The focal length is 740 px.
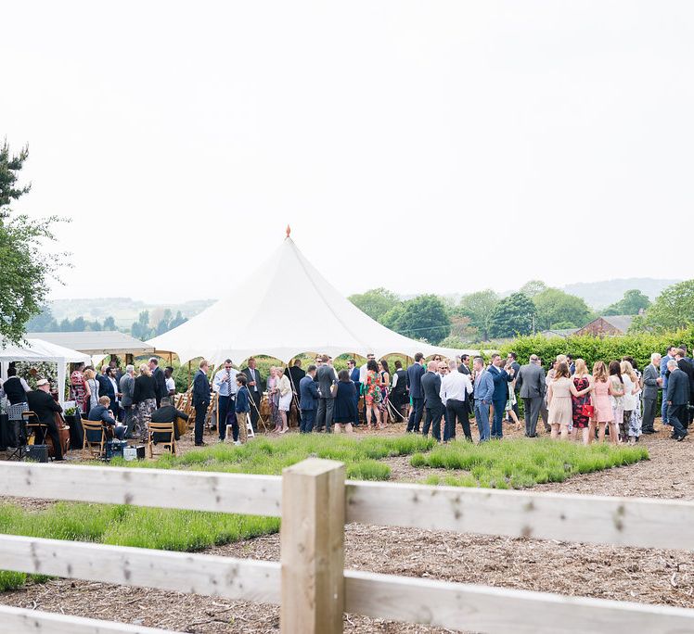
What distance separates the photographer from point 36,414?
41.0 feet

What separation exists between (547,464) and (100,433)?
7472 millimetres

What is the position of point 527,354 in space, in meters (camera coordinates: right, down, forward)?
(4.61, 0.96, 18.81)

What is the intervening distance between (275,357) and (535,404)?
276 inches

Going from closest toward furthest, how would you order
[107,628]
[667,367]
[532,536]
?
1. [532,536]
2. [107,628]
3. [667,367]

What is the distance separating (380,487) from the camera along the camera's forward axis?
238 centimetres

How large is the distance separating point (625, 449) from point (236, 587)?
1023 cm

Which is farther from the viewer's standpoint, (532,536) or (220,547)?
(220,547)

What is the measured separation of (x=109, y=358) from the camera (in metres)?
30.2

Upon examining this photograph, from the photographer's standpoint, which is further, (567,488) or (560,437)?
(560,437)

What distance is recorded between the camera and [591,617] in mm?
2100

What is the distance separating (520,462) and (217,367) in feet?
33.5

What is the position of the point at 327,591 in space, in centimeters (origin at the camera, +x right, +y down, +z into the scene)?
(-6, 85, 228)

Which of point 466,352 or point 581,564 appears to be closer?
point 581,564

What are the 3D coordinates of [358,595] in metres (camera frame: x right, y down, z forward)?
(0.04, 0.89, 2.35)

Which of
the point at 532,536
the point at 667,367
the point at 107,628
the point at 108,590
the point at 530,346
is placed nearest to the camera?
the point at 532,536

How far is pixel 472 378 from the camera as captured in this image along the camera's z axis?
1664 centimetres

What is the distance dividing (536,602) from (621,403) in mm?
12336

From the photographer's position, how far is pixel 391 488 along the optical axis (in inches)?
93.0

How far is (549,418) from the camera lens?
13617 mm

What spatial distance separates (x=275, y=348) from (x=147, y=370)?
3665 mm

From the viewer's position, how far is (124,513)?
705cm

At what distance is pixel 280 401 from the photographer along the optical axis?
1761cm
